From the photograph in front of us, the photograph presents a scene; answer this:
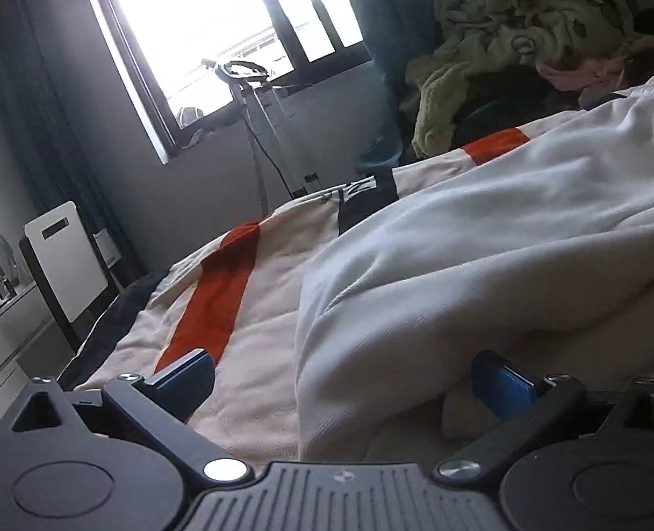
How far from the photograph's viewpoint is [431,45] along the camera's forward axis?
1505 mm

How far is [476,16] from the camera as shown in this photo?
1284 mm

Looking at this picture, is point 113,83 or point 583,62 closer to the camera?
point 583,62

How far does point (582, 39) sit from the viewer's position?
40.18 inches

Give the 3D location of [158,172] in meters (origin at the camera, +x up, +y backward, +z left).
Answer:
(0.458, -1.829, 0.839)

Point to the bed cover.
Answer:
(228, 292)

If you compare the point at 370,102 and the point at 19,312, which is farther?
the point at 370,102

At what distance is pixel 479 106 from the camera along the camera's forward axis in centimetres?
123.7

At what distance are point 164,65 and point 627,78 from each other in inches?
81.20

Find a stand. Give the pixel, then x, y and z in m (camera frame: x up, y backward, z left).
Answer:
[255,109], at (0.681, -1.648, 0.320)

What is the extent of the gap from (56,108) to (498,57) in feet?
6.86

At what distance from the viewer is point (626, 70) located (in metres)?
0.93

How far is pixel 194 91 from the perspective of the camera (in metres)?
1.83

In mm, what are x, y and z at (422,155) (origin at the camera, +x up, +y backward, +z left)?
(391, -1362, -336)

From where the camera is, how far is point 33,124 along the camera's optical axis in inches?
61.87

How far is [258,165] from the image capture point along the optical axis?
1.73 metres

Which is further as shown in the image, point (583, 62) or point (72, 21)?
point (72, 21)

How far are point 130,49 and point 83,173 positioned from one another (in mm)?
697

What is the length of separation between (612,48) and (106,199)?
2374 mm

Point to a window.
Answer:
(212,2)
